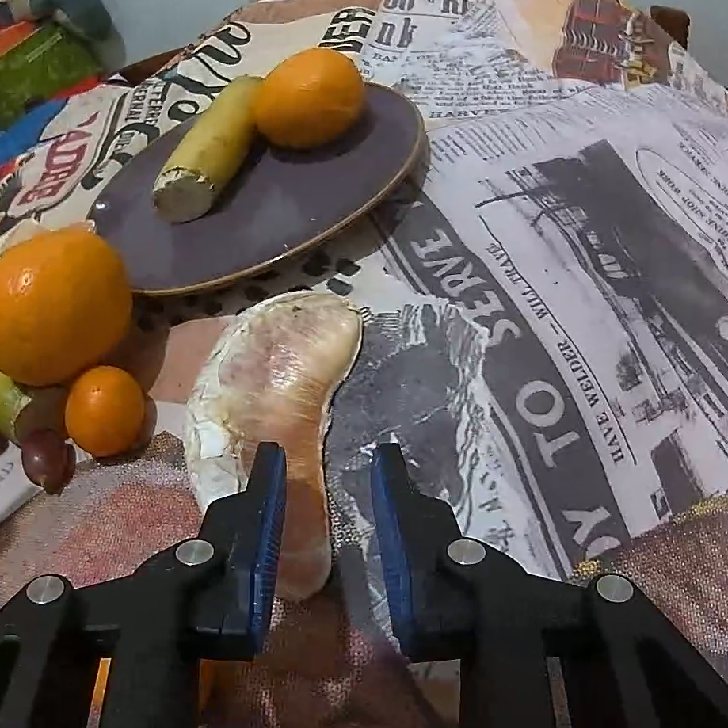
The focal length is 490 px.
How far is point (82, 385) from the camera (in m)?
0.163
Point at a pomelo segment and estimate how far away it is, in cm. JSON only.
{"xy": [283, 371], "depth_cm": 15.9}
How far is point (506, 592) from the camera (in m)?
0.064
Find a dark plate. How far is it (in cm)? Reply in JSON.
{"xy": [338, 189], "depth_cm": 22.6}
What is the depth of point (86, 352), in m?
0.166
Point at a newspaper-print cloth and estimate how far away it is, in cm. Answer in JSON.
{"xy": [655, 261], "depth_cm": 17.5}
